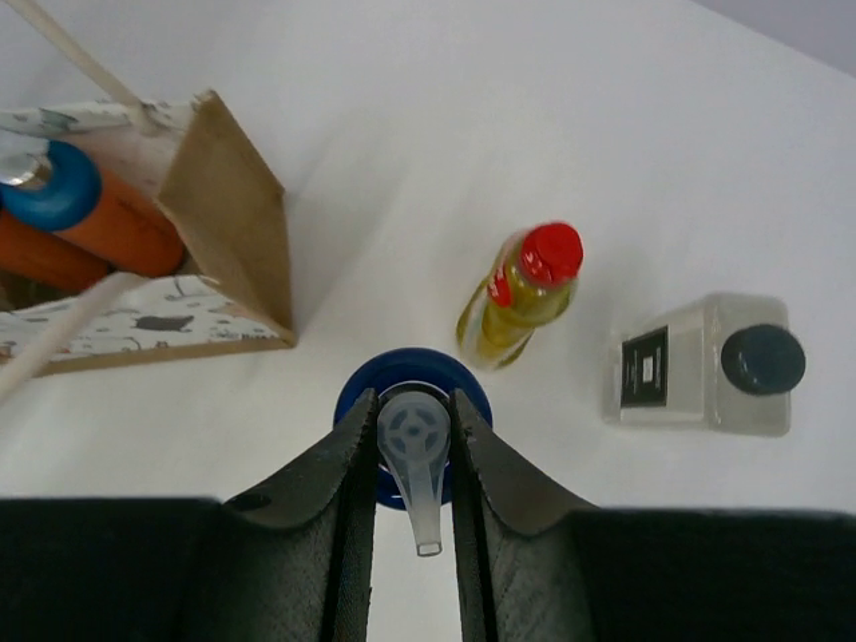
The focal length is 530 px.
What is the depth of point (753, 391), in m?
0.259
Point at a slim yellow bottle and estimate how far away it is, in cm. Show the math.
Position in the image: (522, 293)
Opposite edges: (488, 273), (558, 318)
Apparent size = √((558 − 488)² + (318 − 273)²) = 83 px
True size ≈ 4.5 cm
Distance = focal length × true size / apparent size = 530 × 4.5 / 83 = 28.7 cm
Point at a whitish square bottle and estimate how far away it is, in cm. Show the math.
Position in the image: (709, 364)
Opposite edges: (700, 427), (710, 295)
Apparent size = √((710 − 700)² + (427 − 295)²) = 132 px
True size ≈ 7.1 cm
Distance = focal length × true size / apparent size = 530 × 7.1 / 132 = 28.5 cm
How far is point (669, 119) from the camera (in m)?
0.474
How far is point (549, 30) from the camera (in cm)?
49.0
